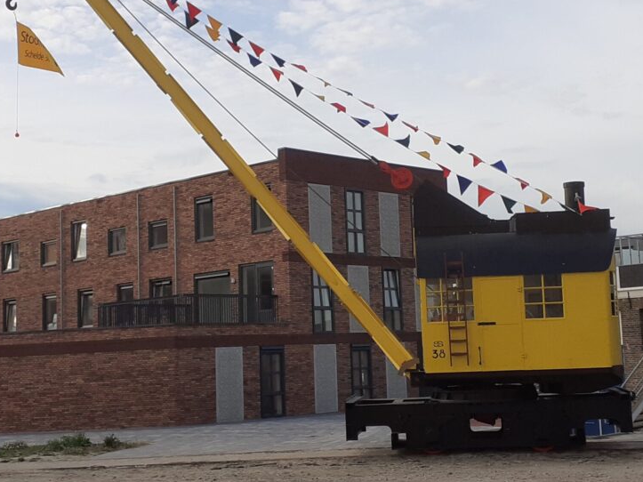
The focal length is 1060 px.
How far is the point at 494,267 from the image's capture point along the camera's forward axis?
750 inches

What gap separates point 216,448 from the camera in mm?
23337

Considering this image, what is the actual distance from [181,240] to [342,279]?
18.2 m

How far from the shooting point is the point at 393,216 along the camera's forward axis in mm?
39572

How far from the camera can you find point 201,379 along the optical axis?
31444 mm

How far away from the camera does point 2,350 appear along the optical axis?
102 ft

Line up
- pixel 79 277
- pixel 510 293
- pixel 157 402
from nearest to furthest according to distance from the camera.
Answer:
pixel 510 293, pixel 157 402, pixel 79 277

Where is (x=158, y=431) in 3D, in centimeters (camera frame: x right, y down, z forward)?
(-435, 510, 2883)

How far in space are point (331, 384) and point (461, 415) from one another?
17045mm

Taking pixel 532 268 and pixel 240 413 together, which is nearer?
pixel 532 268

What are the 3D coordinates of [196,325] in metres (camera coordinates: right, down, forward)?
(-3.65, 2.49, 31.49)

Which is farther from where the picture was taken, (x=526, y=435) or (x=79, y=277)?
(x=79, y=277)

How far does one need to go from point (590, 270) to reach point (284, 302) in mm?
17919

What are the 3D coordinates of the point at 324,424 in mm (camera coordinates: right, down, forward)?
(79, 5118, 29833)

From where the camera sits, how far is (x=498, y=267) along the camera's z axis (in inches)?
749

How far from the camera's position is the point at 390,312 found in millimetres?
38919

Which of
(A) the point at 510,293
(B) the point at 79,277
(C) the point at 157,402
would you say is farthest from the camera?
(B) the point at 79,277

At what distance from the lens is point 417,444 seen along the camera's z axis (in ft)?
64.5

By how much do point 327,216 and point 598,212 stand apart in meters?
18.6

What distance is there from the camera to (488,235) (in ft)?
63.3

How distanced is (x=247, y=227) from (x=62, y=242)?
11.2 metres

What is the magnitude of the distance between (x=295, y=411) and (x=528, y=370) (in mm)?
17045

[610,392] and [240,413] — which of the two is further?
[240,413]
